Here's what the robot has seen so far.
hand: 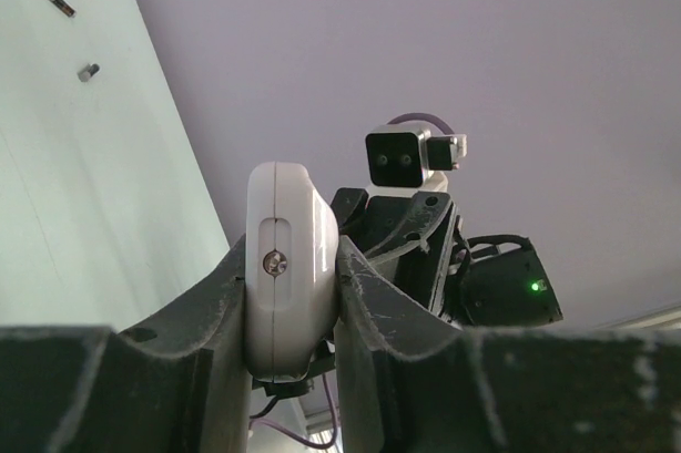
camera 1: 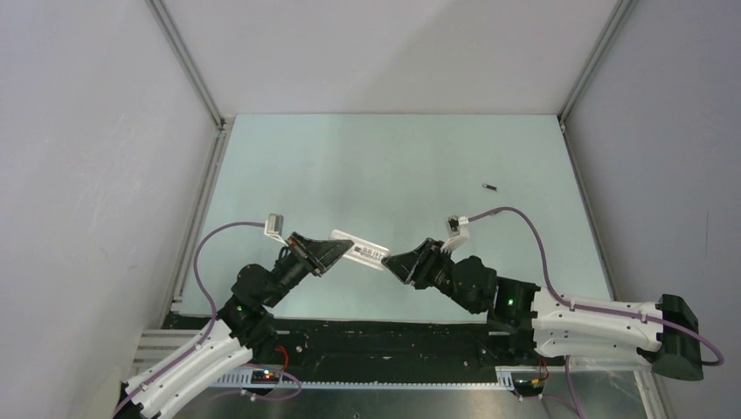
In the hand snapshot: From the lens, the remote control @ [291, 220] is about 10.9cm away.
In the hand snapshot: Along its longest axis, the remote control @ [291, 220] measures 4.9cm.
